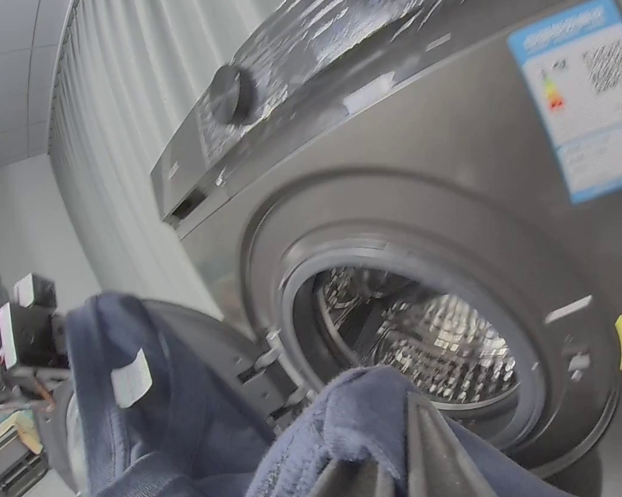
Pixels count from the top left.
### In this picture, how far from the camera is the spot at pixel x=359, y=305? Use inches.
Roughly 27.7 inches from the viewpoint.

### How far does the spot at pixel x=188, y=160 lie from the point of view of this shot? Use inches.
Approximately 15.0 inches.

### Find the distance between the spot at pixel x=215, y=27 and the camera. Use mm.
That's 930 millimetres.

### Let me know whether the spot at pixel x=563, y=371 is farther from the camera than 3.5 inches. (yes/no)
Yes.

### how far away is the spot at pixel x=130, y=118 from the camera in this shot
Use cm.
Estimated at 153.4 centimetres.

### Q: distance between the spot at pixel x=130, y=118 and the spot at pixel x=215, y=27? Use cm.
Approximately 87.6 centimetres.

